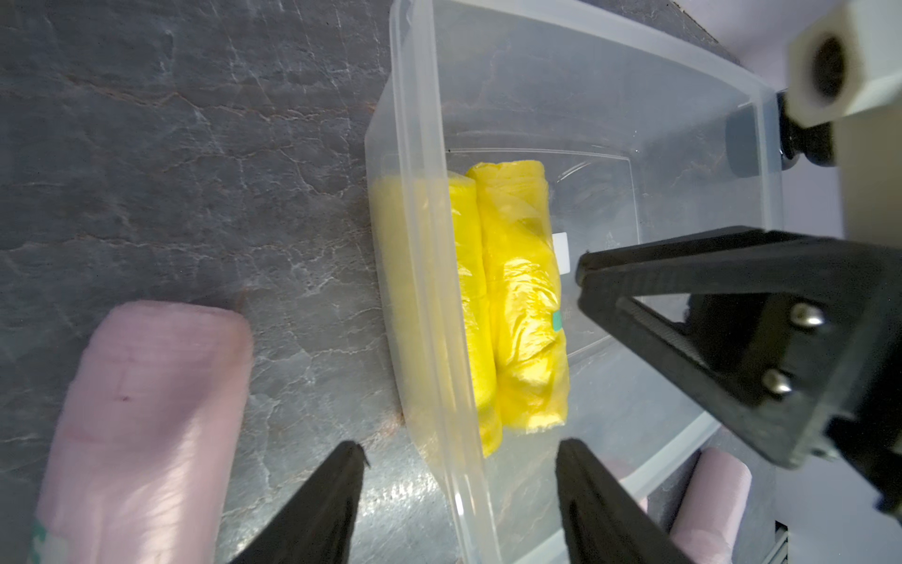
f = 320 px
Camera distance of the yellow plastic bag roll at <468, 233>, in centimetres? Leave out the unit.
15
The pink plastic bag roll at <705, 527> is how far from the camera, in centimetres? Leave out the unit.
32
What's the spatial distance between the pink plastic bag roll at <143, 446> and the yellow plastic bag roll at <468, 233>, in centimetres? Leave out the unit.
13
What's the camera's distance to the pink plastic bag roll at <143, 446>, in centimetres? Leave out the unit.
9
